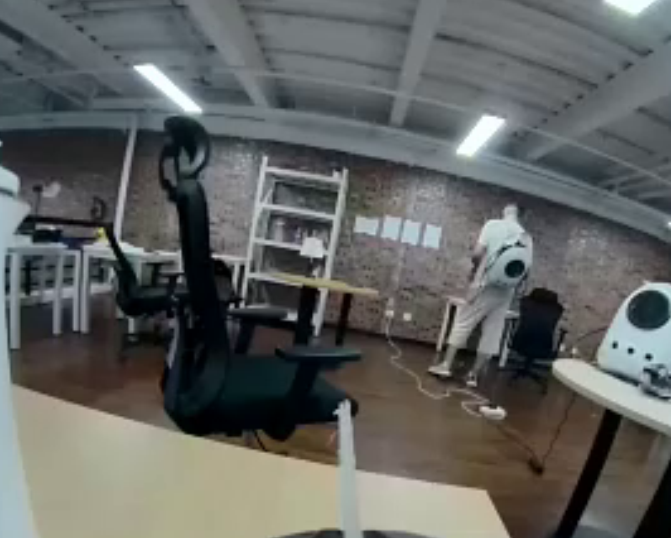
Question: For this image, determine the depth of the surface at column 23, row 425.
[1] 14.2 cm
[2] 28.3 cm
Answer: 2

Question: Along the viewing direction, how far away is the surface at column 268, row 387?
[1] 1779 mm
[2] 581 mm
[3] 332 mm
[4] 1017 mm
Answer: 4

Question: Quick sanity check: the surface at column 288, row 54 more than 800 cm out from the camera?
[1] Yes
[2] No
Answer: 2

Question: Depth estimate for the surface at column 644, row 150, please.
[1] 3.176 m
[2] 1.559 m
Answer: 1

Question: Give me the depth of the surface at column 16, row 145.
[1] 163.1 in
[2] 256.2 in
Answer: 1

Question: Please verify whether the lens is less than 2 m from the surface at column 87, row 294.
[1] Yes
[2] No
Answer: 2

